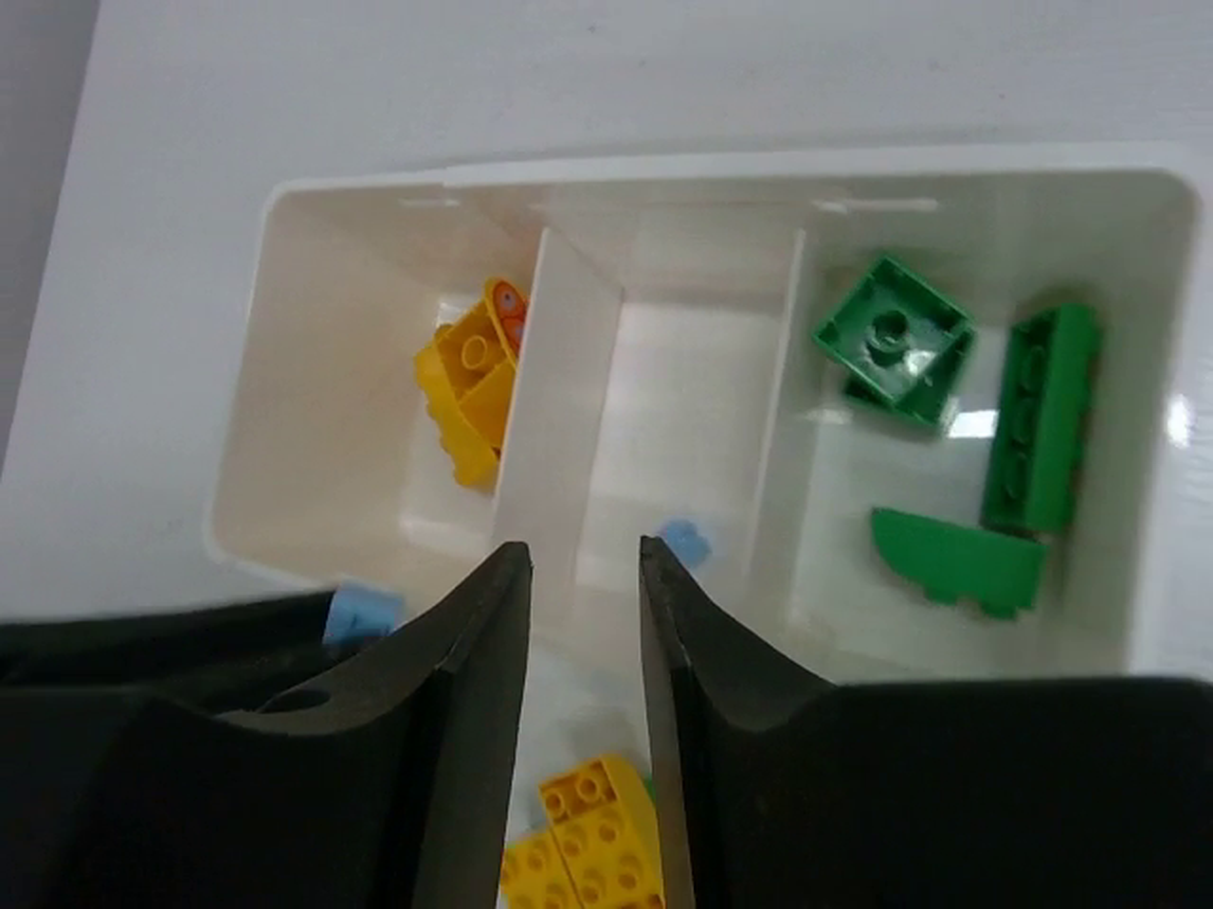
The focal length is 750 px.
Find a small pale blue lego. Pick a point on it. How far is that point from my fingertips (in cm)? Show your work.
Where the fingertips would meet: at (583, 556), depth ~ 14.9 cm
Small pale blue lego: at (685, 531), depth ~ 26.8 cm
Forward = object depth - fingertip depth = 26.8 - 14.9 = 11.9 cm
Right of the fingertips ~ 3.2 cm
Down from the fingertips ~ 0.6 cm
Straight-line distance = sqrt(forward**2 + right**2 + down**2) = sqrt(11.9**2 + 3.2**2 + 0.6**2) = 12.3 cm
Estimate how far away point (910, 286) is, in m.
0.210
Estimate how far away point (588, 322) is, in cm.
27.9
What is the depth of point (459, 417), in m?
0.294
